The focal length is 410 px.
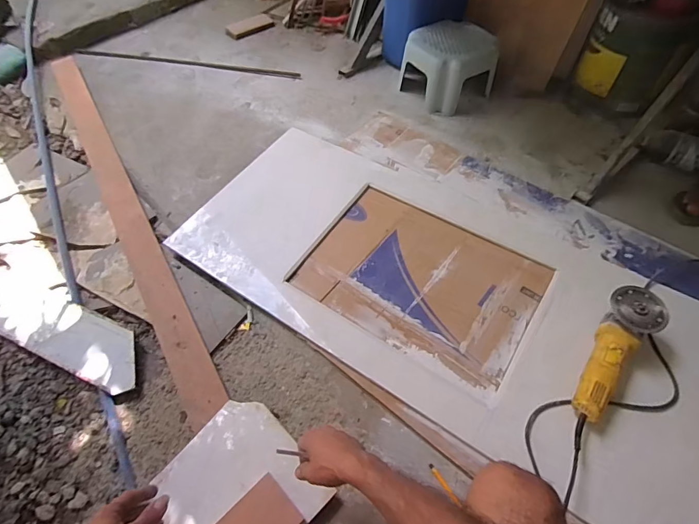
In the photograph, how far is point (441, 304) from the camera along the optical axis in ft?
3.238

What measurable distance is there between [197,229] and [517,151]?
97.9 centimetres

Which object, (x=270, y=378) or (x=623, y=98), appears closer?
(x=270, y=378)

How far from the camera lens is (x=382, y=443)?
82.9cm

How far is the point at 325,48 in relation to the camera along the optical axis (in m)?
1.663

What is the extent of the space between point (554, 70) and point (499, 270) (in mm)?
822

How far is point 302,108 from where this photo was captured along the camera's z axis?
1435mm

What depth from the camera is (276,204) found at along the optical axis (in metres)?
1.150

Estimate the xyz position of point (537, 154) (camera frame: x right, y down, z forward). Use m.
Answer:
(0.565, -0.326, 1.275)

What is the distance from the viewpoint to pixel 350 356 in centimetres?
92.2

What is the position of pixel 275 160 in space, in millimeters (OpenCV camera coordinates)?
(-227, -309, 1238)

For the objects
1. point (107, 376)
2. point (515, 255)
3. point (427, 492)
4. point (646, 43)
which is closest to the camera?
point (427, 492)

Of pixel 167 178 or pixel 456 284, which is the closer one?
pixel 456 284

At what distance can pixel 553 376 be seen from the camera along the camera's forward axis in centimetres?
86.0

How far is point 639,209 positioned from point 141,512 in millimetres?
1290

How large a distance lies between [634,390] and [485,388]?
0.931 ft

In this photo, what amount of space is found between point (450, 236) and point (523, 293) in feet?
0.747

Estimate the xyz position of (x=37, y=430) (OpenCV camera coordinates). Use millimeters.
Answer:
(-680, 366, 856)

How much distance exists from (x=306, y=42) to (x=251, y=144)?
2.245 ft

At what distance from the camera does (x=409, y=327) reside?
3.124ft

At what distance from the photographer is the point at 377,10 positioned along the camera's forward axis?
155.4cm

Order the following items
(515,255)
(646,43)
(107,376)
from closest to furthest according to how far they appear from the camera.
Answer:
(107,376) → (515,255) → (646,43)
